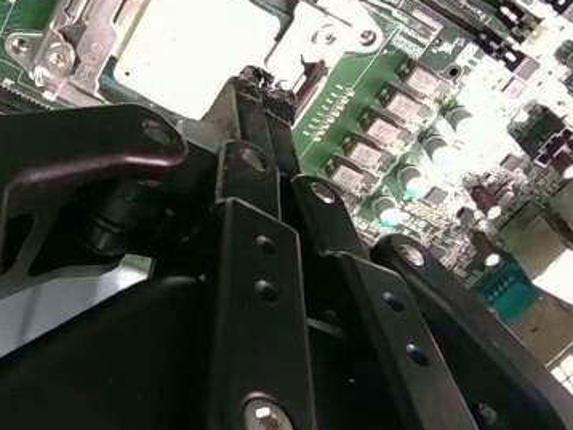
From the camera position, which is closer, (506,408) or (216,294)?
(216,294)

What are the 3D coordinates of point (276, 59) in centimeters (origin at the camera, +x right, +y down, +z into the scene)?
(-0.3, -4.8, 19.2)

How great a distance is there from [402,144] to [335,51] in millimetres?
45

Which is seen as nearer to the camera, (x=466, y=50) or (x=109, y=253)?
(x=109, y=253)

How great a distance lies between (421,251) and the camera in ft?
0.419

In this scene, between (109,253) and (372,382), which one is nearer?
(372,382)

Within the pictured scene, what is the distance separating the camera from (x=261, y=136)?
139 millimetres

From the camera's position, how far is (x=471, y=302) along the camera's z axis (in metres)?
0.117

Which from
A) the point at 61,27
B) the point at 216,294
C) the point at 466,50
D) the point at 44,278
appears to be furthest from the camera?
the point at 466,50

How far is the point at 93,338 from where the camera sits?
73mm

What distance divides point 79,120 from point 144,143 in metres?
0.011

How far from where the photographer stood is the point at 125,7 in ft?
0.582

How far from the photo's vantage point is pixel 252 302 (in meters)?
0.081

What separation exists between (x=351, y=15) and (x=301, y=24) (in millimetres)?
17

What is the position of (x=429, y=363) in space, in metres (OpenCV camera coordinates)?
(0.019, 0.019, 0.089)

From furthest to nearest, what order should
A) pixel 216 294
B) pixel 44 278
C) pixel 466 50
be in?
pixel 466 50 > pixel 44 278 > pixel 216 294

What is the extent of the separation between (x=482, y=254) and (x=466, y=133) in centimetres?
5.2

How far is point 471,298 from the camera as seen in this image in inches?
4.71

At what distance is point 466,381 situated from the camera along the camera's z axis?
106mm

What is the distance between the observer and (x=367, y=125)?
0.213 meters

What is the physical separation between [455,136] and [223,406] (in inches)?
7.00

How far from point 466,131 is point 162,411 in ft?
0.562

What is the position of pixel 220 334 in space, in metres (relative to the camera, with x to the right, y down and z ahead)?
(-0.008, 0.014, 0.073)
